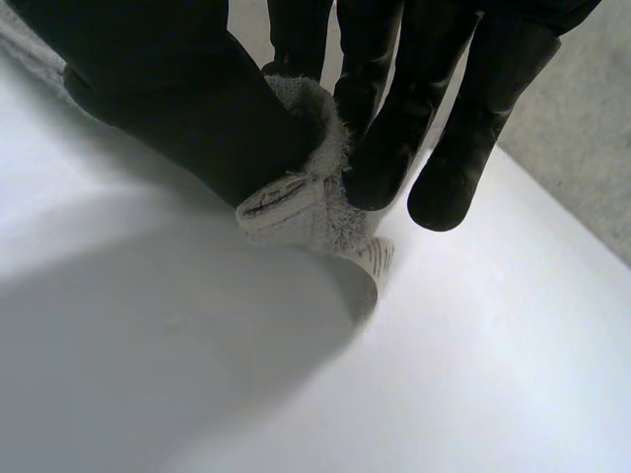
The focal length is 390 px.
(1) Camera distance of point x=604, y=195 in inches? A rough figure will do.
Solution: Point x=604, y=195 sits about 20 in away.
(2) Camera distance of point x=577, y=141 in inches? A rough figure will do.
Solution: Point x=577, y=141 sits about 20 in away.
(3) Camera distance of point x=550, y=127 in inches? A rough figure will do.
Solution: Point x=550, y=127 sits about 20 in away.
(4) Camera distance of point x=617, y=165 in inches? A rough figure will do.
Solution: Point x=617, y=165 sits about 19 in away.
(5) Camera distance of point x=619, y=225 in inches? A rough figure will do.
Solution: Point x=619, y=225 sits about 20 in away.
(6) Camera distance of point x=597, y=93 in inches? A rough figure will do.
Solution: Point x=597, y=93 sits about 19 in away.
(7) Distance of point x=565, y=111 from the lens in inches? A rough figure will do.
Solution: 20 in.
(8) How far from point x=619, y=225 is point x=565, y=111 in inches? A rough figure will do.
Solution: Around 6 in.
